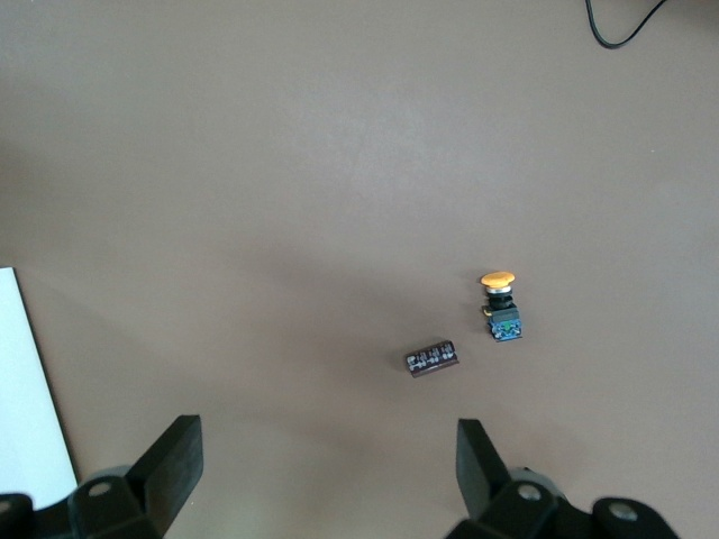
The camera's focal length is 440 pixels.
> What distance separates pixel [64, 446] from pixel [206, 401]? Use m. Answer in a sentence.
Between pixel [64, 446] and pixel [206, 401], the distance is 0.212 meters.
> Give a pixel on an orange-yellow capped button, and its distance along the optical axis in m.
[500, 303], 0.519 meters
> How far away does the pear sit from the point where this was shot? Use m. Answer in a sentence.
I can't tell, because I don't see any pear.
